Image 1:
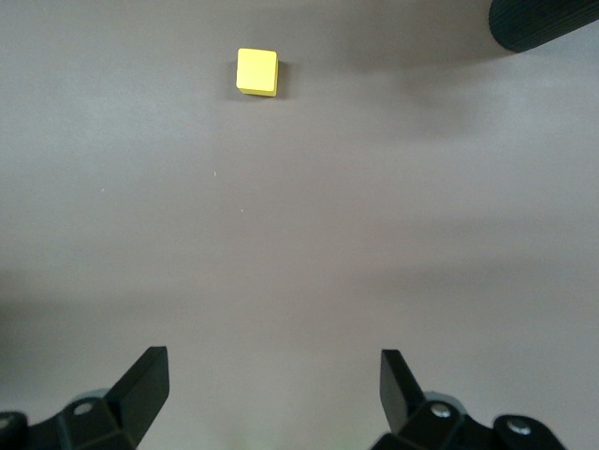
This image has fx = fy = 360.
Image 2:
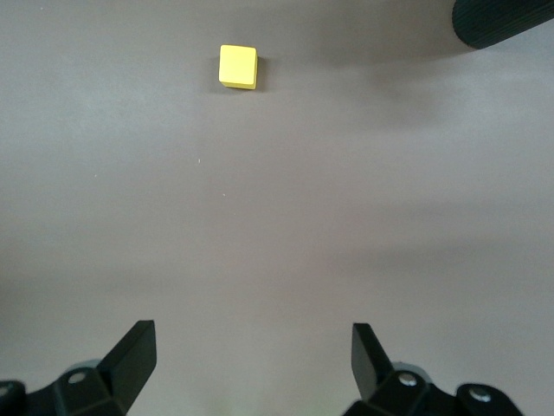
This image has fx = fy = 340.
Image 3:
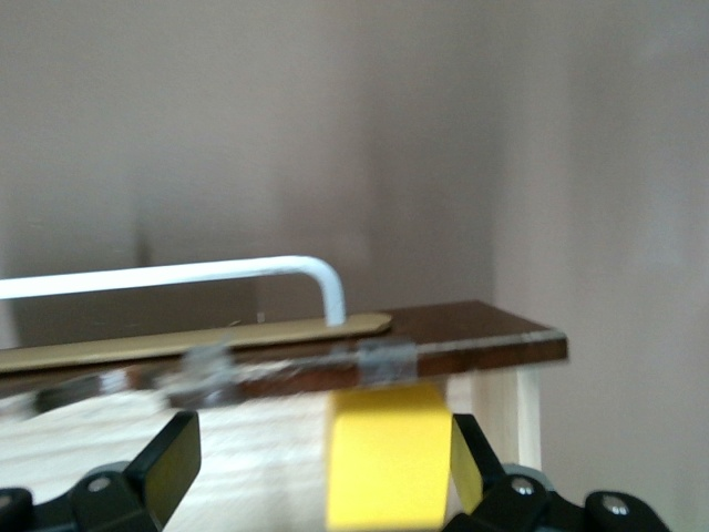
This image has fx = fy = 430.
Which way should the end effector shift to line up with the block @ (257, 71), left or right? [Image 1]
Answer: left
